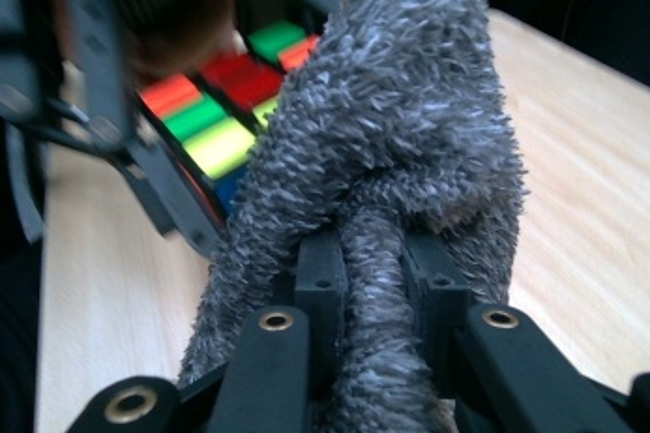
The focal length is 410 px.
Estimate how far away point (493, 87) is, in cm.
9.3
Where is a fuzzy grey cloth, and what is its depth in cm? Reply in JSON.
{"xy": [394, 141], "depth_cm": 8.7}
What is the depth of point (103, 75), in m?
0.103
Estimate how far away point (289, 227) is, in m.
0.092
